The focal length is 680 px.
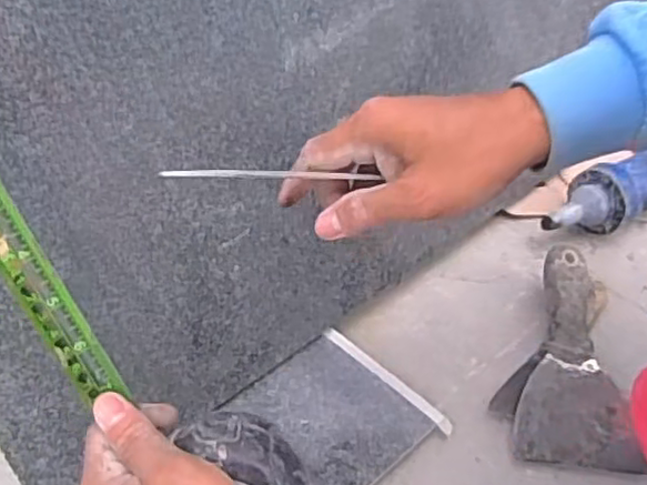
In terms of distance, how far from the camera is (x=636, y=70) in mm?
377

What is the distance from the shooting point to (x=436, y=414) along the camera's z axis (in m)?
0.532

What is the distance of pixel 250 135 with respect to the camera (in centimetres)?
48.7

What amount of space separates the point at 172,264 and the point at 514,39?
1.263 ft

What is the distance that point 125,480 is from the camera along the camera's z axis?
0.960 ft

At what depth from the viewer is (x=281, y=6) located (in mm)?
490

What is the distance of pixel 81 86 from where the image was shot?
40.0 cm

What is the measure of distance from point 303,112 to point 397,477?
0.920 feet

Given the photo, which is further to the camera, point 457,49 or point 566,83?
point 457,49

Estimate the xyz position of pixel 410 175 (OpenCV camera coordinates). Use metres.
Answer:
(0.044, -0.034, 0.388)

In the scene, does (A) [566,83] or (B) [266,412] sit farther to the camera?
(B) [266,412]

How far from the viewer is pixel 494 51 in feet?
2.134

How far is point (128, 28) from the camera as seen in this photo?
1.360ft

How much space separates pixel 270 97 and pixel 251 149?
38 millimetres

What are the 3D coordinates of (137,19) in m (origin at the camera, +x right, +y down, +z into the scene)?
(-0.114, -0.132, 0.418)

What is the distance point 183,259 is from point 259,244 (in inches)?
2.61

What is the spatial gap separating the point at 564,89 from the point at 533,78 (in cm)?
2.1

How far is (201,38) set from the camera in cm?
45.0

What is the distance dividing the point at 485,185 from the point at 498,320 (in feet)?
0.900

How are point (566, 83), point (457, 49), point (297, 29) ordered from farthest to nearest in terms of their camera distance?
point (457, 49) > point (297, 29) > point (566, 83)

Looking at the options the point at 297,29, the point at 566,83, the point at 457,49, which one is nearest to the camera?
the point at 566,83

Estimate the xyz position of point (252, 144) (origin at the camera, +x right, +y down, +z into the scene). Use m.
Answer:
(-0.052, -0.066, 0.490)
